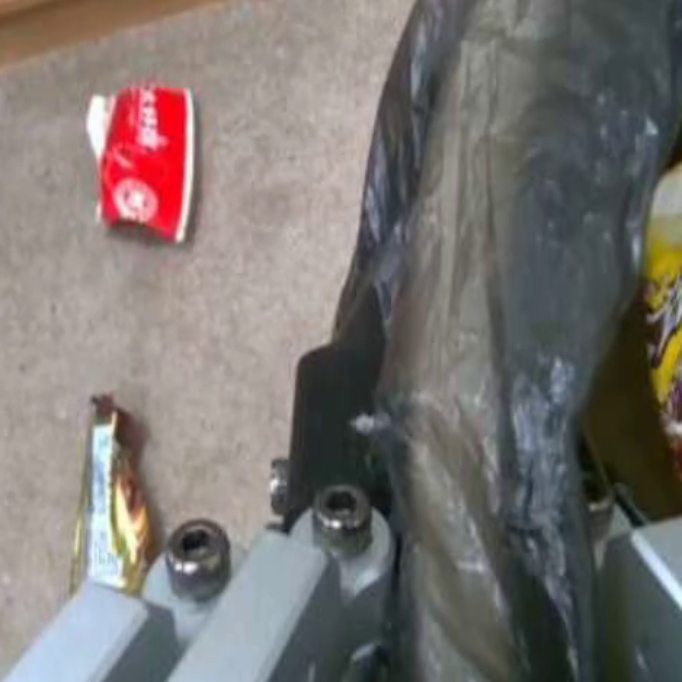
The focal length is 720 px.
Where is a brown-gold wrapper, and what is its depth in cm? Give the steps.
Location: (115, 525)
Edges: (81, 492), (145, 498)
Apparent span = sqrt((145 - 81)^2 + (498 - 492)^2) = 64 px
Physical span ≈ 5.3 cm
Distance from the camera = focal length * physical span / apparent span = 720 * 5.3 / 64 = 59.6 cm
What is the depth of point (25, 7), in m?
0.87
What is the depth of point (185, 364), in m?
0.65
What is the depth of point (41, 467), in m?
0.63
